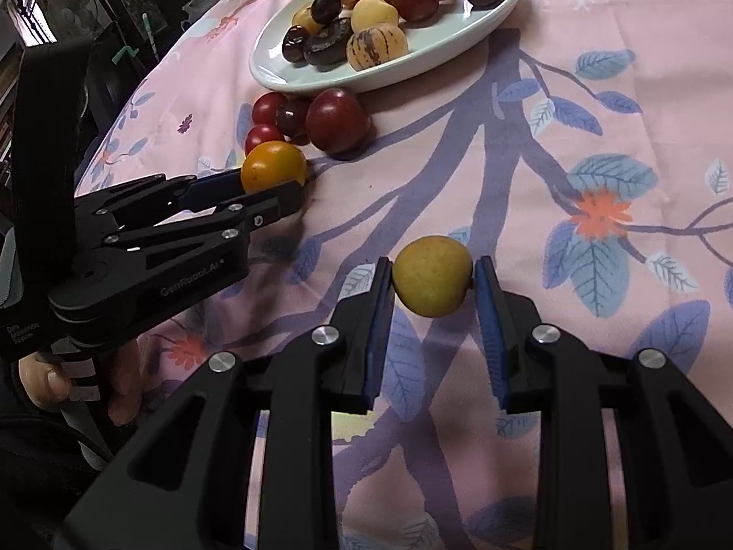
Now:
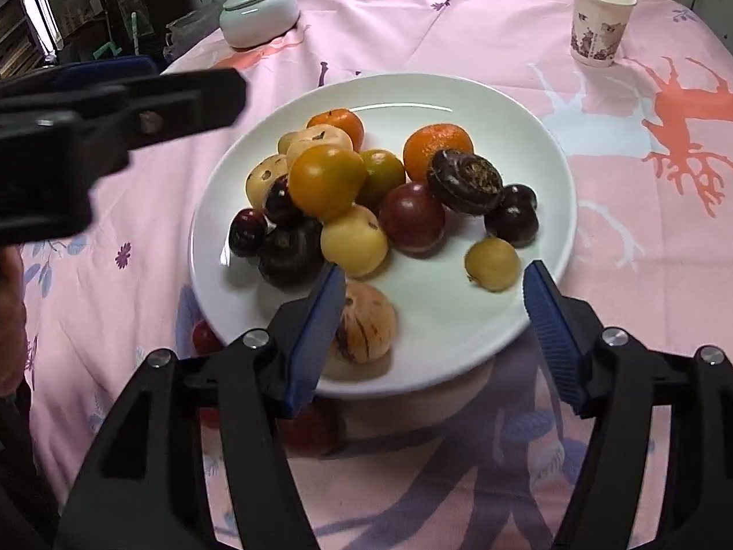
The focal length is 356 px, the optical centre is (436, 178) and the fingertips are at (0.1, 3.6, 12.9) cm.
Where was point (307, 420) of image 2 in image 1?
[343, 99]
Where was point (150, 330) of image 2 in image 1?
[213, 143]
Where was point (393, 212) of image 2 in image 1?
out of view
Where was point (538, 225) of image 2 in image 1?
out of view
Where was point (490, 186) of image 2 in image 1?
out of view
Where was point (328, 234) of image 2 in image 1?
[356, 9]
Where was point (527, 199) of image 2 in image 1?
out of view
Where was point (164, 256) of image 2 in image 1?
[224, 102]
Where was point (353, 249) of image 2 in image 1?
[374, 13]
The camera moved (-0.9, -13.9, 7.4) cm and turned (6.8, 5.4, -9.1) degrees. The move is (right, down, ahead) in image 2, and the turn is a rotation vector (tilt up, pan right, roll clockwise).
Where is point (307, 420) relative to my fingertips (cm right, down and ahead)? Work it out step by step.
Match in image 1: (343, 99)
Lens distortion: too large to triangulate
Estimated depth ≈ 12.3 cm
Right of the camera ≈ -5.7 cm
Down from the camera ≈ 10.7 cm
From the fingertips = (right, down, depth) - fingertips = (-5.7, 10.7, 12.3) - (0.1, 3.6, 12.9) = (-5.8, 7.1, -0.6) cm
Between the fingers? no
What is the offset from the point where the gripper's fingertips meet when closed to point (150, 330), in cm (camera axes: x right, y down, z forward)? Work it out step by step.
Match in image 1: (213, 143)
Lens distortion: too large to triangulate
Estimated depth ≈ 17.7 cm
Right of the camera ≈ -20.7 cm
Down from the camera ≈ 11.0 cm
From the fingertips = (right, down, depth) - fingertips = (-20.7, 11.0, 17.7) - (0.1, 3.6, 12.9) = (-20.8, 7.4, 4.8) cm
Between the fingers? no
